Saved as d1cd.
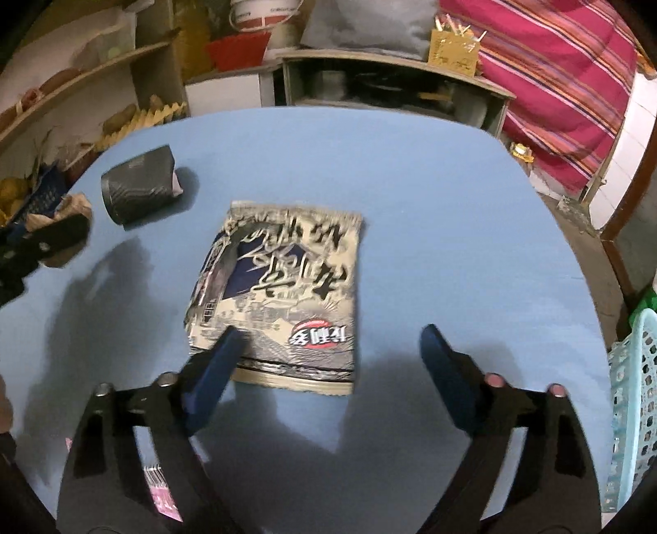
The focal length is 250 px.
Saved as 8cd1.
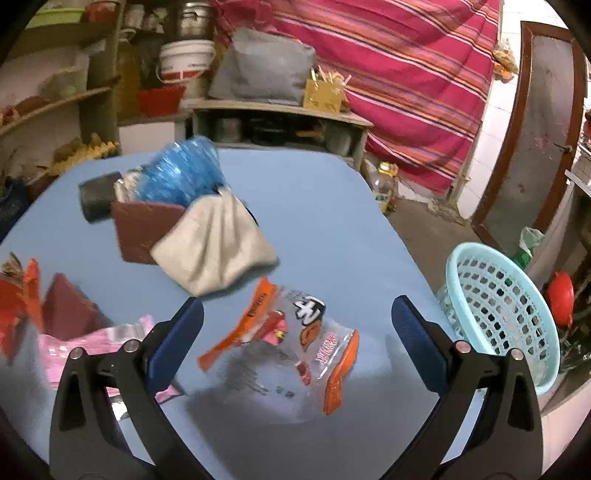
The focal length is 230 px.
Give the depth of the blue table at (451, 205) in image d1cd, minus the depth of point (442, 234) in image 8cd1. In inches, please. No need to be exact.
-43

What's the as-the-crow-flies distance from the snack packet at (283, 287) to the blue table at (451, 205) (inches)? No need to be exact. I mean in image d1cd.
6

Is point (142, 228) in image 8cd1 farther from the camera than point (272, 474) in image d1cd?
yes

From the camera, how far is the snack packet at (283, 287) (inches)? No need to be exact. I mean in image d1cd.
5

